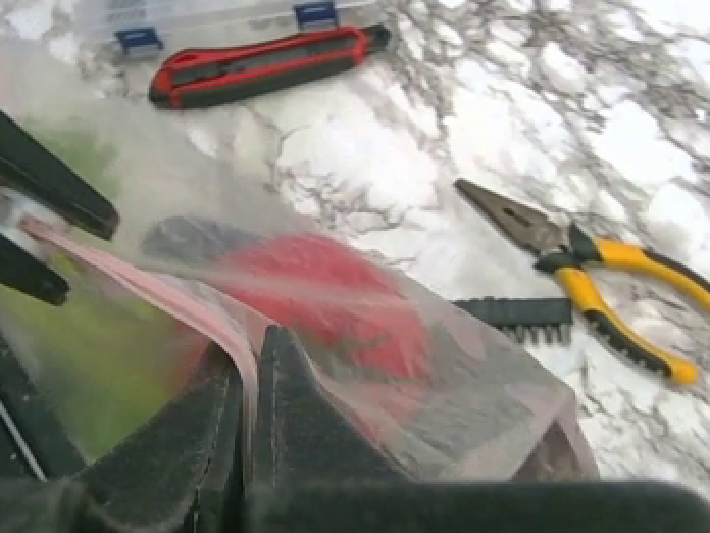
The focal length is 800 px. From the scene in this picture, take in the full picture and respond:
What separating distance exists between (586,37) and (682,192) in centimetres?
11.6

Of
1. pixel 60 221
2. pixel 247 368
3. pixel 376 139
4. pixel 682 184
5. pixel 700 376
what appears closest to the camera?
pixel 247 368

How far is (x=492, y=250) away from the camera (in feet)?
1.513

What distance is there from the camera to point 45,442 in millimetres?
457

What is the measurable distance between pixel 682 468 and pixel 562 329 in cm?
8.8

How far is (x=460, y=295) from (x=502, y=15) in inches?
7.53

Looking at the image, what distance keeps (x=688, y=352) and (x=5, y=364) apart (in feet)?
1.287

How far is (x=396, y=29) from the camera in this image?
20.61 inches

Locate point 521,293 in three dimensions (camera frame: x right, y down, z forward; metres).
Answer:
(0.091, 0.014, 0.449)

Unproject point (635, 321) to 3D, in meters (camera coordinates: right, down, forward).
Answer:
(0.148, 0.029, 0.437)

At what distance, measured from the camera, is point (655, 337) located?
432mm

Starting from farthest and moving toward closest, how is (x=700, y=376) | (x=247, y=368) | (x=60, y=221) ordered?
1. (x=700, y=376)
2. (x=60, y=221)
3. (x=247, y=368)

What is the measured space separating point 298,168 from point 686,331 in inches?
9.35

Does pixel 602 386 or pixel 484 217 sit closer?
pixel 602 386

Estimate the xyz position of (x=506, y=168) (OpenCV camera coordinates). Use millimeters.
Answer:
(89, -58, 478)

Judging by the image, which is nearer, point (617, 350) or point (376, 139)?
point (617, 350)

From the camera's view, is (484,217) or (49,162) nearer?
(49,162)

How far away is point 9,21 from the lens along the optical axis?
0.576 m

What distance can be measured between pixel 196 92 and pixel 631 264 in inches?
11.17

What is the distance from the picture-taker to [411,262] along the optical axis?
1.525ft

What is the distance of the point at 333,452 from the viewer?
8.8 cm

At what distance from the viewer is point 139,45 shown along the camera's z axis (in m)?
0.515

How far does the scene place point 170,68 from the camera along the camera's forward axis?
1.702 ft
